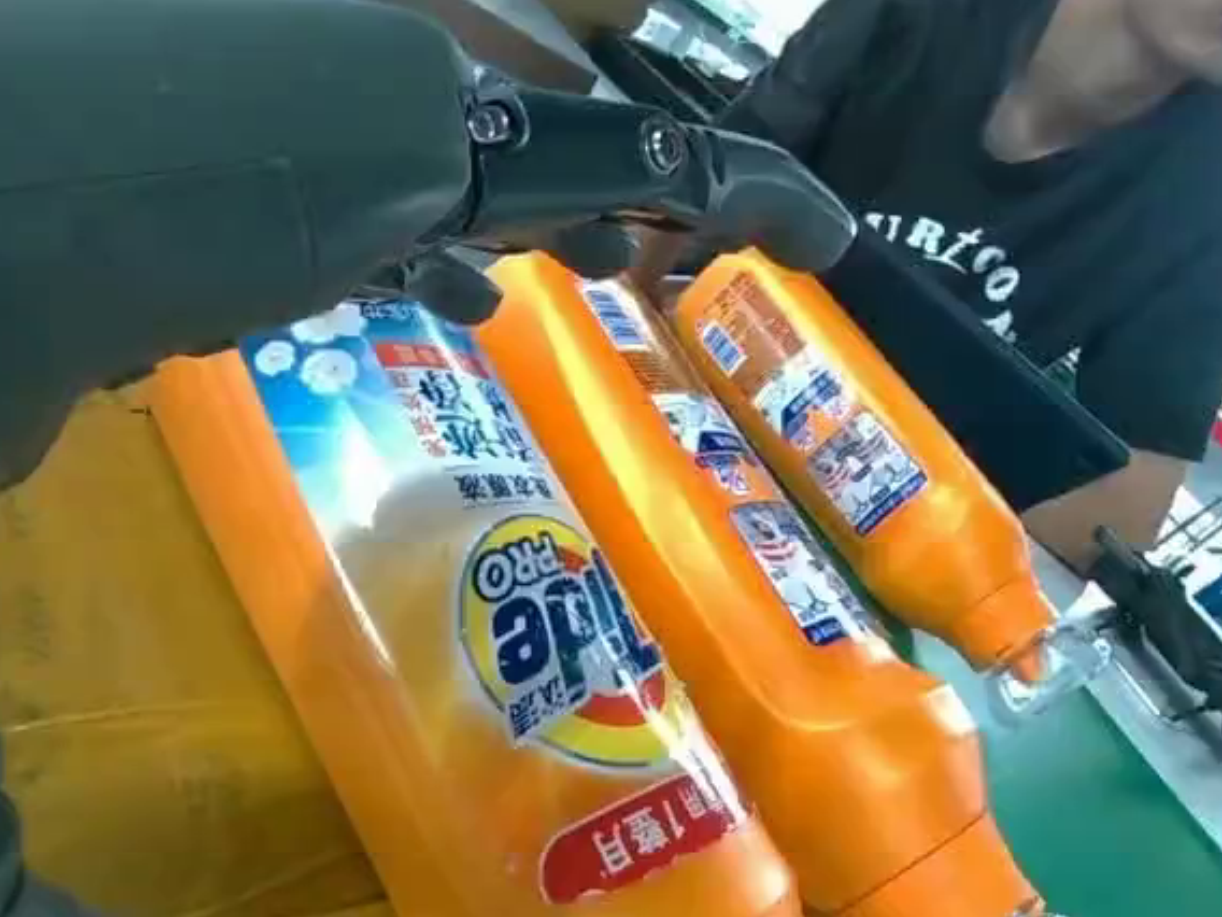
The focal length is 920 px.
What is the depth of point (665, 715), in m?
0.188
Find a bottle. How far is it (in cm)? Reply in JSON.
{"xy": [551, 816], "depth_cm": 16.4}
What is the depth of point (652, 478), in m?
0.269
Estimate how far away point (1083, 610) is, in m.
0.695
